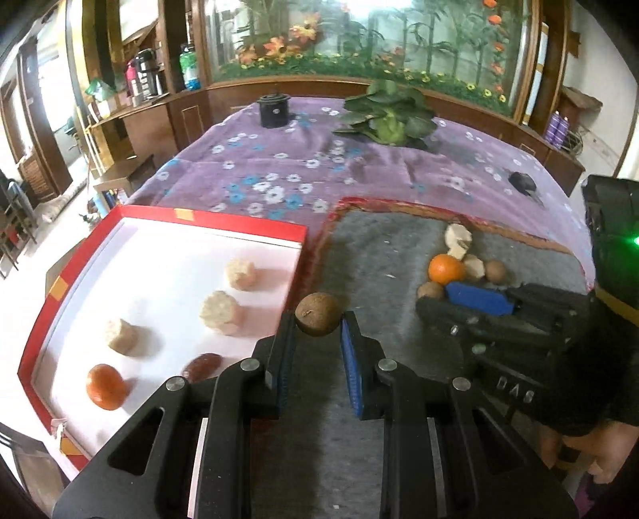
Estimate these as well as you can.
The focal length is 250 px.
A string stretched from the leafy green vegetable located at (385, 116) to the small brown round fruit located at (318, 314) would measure thirty-six centimetres.
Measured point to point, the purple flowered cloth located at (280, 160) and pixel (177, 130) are one hundred twenty-five centimetres apart.
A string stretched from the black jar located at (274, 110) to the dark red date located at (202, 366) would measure forty-five centimetres.
